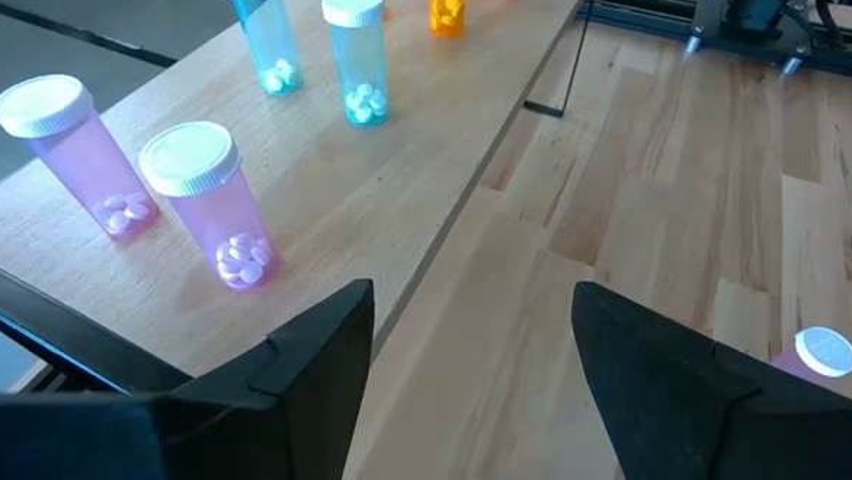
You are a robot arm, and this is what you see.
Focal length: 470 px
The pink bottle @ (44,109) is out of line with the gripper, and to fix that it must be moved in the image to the right.
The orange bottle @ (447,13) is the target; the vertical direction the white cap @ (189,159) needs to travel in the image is up.
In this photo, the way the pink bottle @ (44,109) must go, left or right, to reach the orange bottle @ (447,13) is right.
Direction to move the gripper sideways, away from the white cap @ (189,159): right.
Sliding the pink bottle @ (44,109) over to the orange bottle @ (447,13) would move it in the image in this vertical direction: up.
